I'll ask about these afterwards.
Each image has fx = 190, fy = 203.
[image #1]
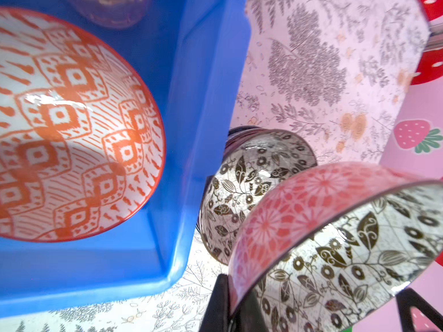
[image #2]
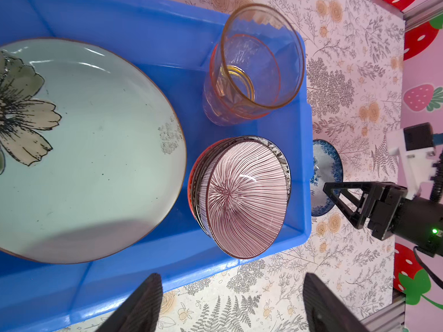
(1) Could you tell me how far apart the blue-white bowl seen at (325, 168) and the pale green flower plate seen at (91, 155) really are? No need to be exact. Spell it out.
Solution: Thirty-five centimetres
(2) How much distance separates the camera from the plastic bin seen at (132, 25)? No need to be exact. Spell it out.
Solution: Nineteen centimetres
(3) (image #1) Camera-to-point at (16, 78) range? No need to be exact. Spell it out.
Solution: Thirteen centimetres
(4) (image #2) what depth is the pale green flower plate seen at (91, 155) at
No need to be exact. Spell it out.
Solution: Twenty-one centimetres
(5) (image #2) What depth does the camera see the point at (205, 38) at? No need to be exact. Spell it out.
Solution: Twenty-one centimetres
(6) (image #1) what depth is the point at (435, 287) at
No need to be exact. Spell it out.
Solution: Thirty-three centimetres
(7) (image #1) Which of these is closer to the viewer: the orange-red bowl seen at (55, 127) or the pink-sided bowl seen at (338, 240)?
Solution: The pink-sided bowl
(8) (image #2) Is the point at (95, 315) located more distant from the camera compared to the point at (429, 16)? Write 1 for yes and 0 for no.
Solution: 0
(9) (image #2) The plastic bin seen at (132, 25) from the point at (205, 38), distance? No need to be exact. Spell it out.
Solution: Seven centimetres
